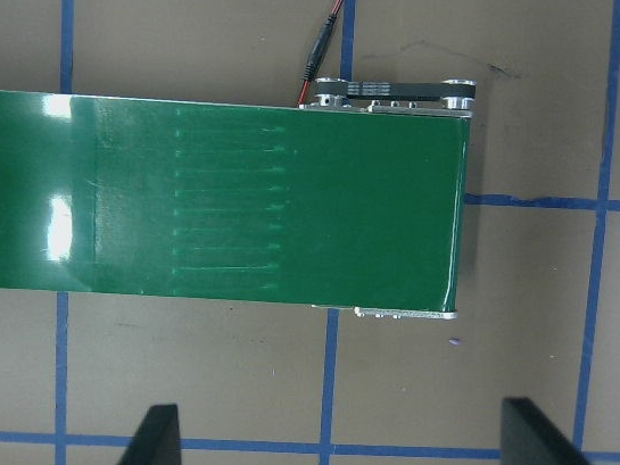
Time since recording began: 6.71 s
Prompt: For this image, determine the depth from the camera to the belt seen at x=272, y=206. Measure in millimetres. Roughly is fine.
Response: I'd estimate 401 mm.

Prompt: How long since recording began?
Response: It has been 6.71 s since recording began.

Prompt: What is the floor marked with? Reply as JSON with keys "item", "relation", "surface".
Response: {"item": "blue lines", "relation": "on", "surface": "floor"}

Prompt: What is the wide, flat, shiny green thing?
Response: A conveyor belt

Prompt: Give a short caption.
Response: Empty green conveyor seen from above

